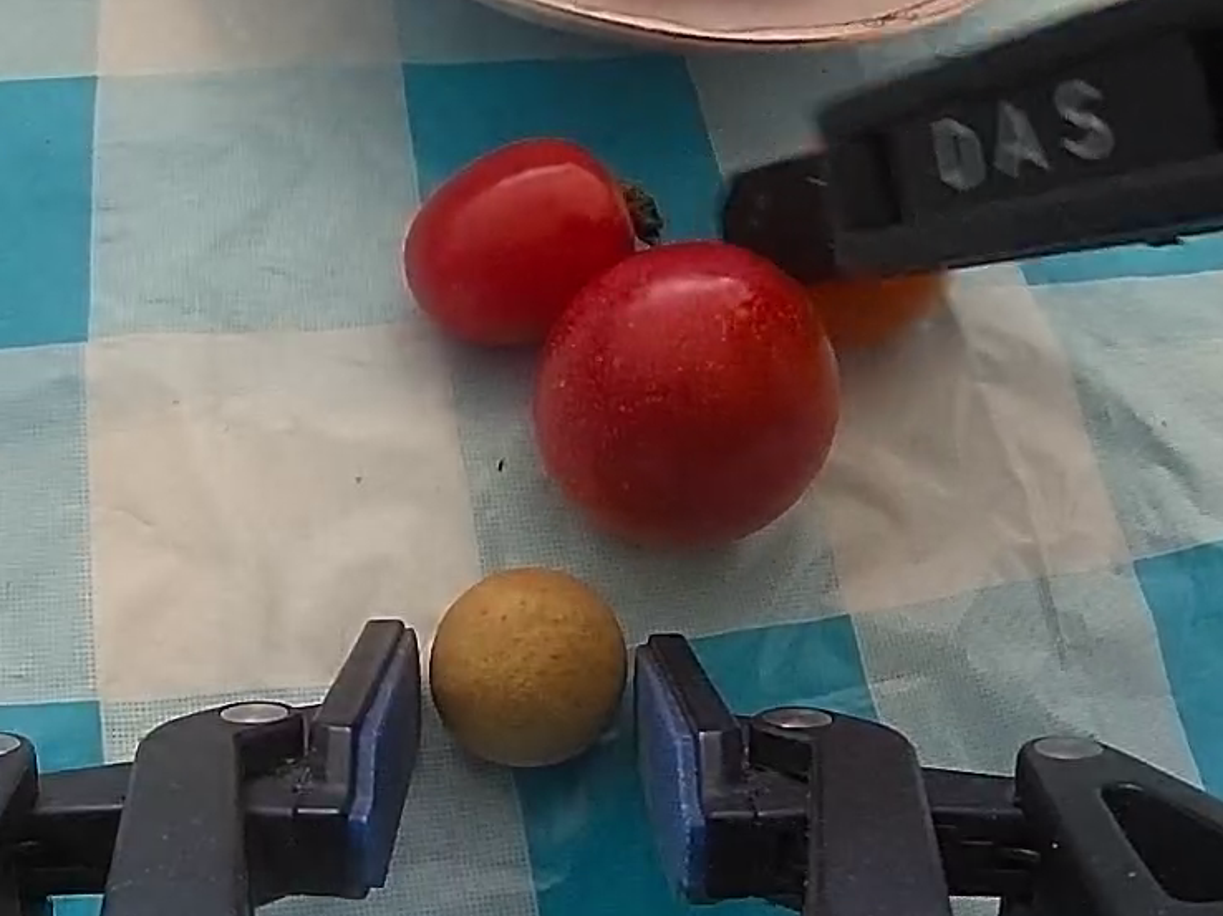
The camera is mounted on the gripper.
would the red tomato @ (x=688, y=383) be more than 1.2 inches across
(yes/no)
Yes
